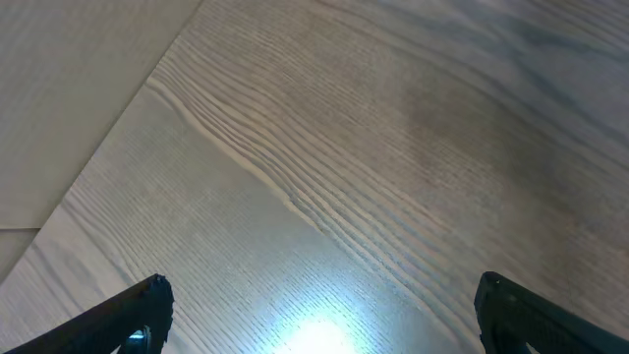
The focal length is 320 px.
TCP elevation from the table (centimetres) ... 22.0
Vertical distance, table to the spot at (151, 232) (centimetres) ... 0.0
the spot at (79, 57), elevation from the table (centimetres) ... 6.9
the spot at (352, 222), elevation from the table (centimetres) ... 0.0
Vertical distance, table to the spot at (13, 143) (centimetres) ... 7.5
